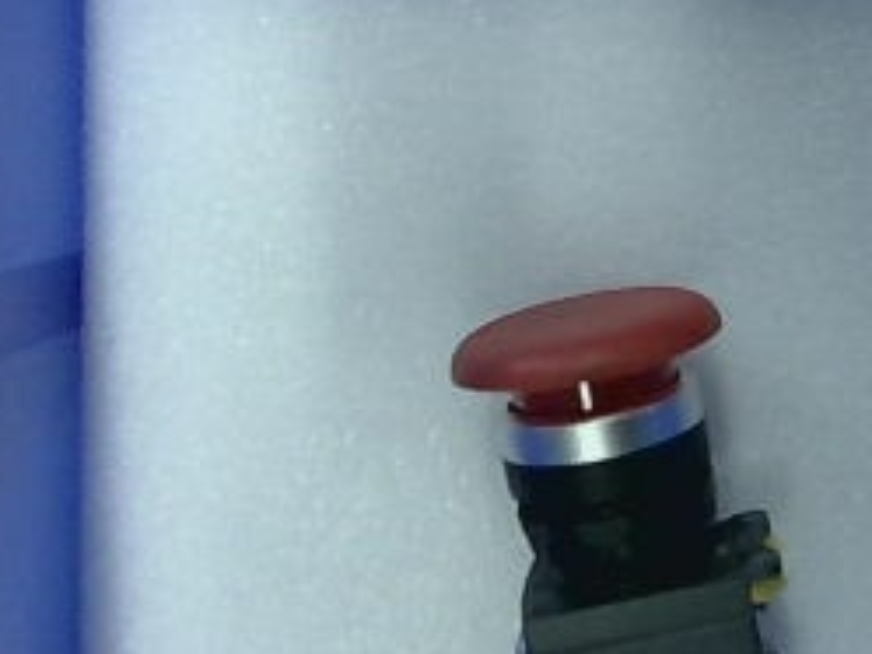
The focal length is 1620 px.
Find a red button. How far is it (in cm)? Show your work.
Location: (586, 354)
Opposite edges: (457, 381), (715, 330)
Span in the image = √((715 - 457)² + (381 - 330)²) = 263 px
True span ≈ 3.5 cm
Distance from the camera = focal length × true span / span in the image = 1620 × 3.5 / 263 = 21.6 cm
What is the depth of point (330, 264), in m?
0.247
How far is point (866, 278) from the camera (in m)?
0.246
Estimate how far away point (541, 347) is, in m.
0.215
